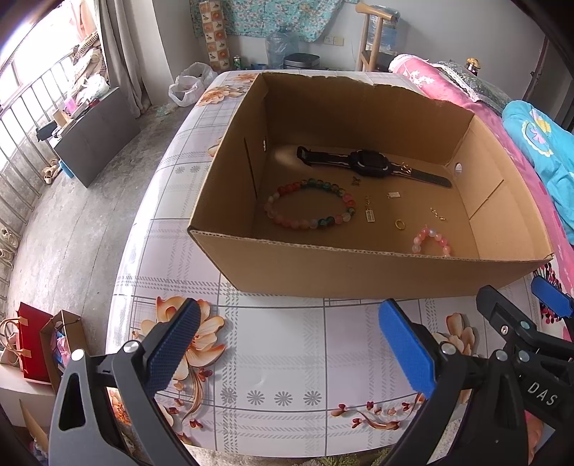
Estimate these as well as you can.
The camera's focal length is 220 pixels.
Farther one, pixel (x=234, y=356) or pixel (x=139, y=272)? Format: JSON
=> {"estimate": "pixel (x=139, y=272)"}
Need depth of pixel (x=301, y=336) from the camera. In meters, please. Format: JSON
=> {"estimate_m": 0.180}
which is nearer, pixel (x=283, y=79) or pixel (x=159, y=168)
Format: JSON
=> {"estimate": "pixel (x=283, y=79)"}
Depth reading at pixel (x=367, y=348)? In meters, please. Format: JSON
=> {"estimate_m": 0.172}
